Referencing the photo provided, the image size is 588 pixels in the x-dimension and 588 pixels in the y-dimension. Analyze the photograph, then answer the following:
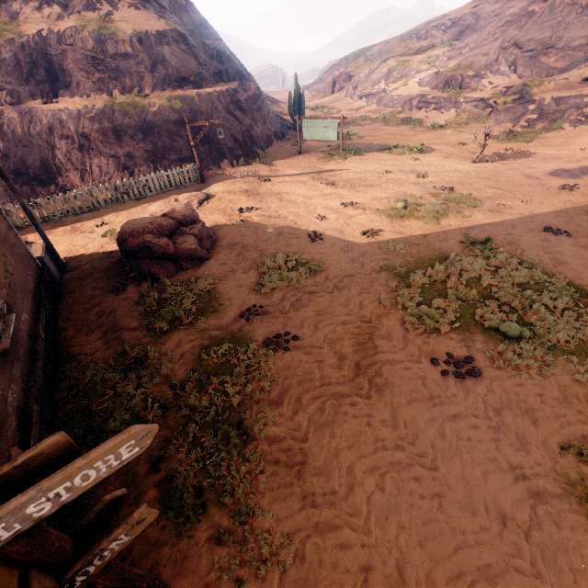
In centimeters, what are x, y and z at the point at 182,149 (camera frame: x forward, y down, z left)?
(1627, -801, 618)

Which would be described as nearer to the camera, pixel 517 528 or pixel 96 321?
pixel 517 528

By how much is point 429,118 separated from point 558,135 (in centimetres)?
1054

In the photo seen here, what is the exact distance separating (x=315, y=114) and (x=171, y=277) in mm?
33055

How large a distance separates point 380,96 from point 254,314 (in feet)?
122

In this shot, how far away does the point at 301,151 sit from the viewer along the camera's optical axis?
66.2ft

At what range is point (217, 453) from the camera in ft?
15.0

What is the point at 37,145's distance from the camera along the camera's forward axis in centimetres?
1405

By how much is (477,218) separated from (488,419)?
8265 mm

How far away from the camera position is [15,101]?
635 inches

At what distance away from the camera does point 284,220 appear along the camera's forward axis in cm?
1145

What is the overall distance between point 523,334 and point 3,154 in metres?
20.9

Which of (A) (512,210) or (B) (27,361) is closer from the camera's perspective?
(B) (27,361)

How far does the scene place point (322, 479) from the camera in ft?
14.1

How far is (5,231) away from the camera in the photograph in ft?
21.5

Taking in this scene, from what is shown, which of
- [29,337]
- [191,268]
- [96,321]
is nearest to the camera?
[29,337]

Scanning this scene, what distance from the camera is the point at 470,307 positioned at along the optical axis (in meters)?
7.08

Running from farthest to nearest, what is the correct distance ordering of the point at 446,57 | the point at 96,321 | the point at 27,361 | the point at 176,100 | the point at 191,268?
the point at 446,57
the point at 176,100
the point at 191,268
the point at 96,321
the point at 27,361

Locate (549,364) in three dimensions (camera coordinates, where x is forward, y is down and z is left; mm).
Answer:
(5754, 1376, -5008)

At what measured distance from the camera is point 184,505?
4.12m

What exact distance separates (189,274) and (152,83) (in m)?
15.9

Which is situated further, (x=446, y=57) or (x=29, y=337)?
(x=446, y=57)

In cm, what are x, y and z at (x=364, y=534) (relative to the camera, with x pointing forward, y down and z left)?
(380, 311, -91)
